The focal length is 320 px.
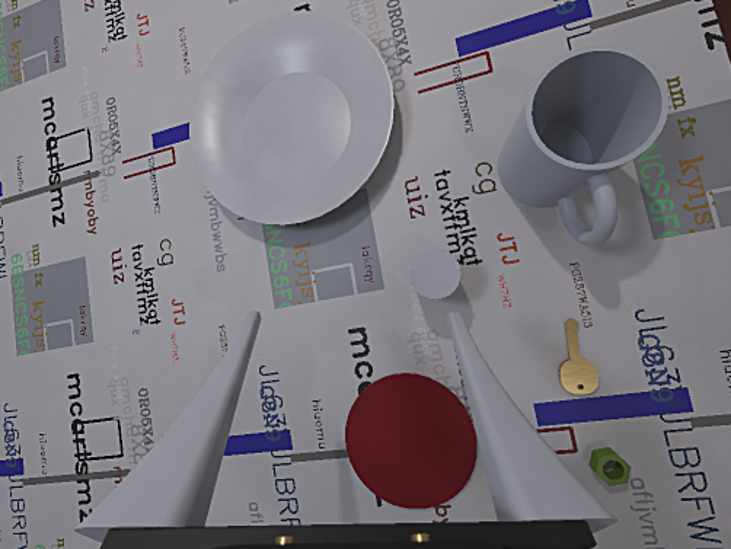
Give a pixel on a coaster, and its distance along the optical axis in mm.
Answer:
(411, 440), 248 mm

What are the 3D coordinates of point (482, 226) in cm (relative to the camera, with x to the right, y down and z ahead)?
(9.1, -3.7, 25.0)

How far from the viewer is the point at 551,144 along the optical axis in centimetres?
23.9

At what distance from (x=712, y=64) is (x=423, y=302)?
261 mm

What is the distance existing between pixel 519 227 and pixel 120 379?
0.381 meters

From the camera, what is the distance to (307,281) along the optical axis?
0.276 metres

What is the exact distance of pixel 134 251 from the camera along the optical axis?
31.3cm

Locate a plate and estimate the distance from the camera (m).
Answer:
[291, 117], 0.283 m

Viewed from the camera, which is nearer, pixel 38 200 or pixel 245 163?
pixel 245 163

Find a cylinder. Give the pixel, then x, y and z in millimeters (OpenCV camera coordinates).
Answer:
(434,274), at (47, 0, 217)

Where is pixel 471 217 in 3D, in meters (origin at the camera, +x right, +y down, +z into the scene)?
(0.083, -0.044, 0.252)

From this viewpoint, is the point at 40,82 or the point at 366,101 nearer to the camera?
the point at 366,101

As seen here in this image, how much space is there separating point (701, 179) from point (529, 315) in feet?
0.482

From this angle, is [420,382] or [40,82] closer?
[420,382]

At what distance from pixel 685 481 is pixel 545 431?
8.9 cm

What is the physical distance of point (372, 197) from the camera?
0.881ft

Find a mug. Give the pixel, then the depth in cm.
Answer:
(586, 127), 22.7 cm

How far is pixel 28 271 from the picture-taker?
0.337 metres

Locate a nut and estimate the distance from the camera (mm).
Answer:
(613, 475), 219 mm

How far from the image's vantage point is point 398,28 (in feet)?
0.893

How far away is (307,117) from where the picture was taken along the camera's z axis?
280mm

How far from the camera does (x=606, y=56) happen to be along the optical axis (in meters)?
0.172

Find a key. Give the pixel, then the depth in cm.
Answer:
(577,366), 22.8 cm
